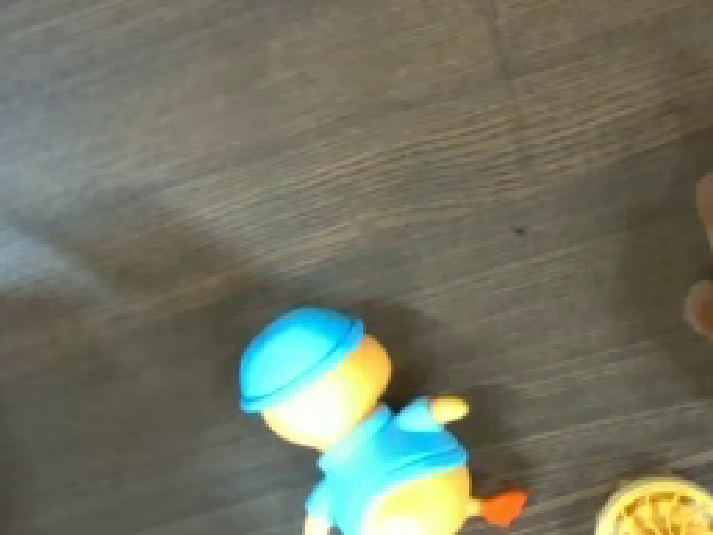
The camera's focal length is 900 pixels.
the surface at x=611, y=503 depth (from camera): 32.3 cm.
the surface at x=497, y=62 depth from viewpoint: 36.6 cm.
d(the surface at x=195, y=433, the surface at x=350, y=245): 10.1 cm.
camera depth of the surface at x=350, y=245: 37.5 cm.
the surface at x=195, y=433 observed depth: 38.4 cm.
